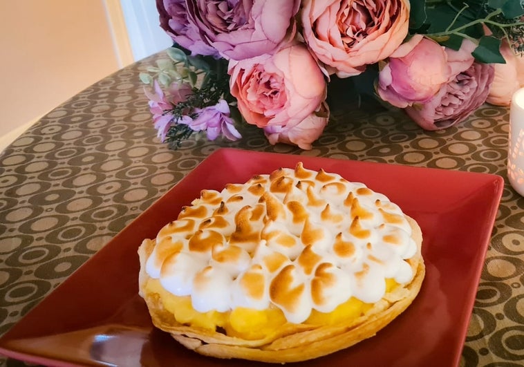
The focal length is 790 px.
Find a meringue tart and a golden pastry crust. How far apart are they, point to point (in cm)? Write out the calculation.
Meringue tart: pixel (281, 267), depth ≈ 43.6 cm
Golden pastry crust: pixel (289, 332), depth ≈ 42.1 cm
Gap across the image ≈ 3.3 cm
Depth gap = 43.6 - 42.1 = 1.5 cm
Straight-line distance = sqrt(gap across the image^2 + depth gap^2) = sqrt(3.3^2 + 1.5^2) = 3.6 cm
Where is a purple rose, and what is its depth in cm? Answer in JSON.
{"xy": [455, 99], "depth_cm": 63.5}
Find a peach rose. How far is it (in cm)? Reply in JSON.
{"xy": [278, 87], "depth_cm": 59.2}
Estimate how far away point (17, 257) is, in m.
0.557
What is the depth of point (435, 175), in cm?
54.2
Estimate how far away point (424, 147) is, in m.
0.651
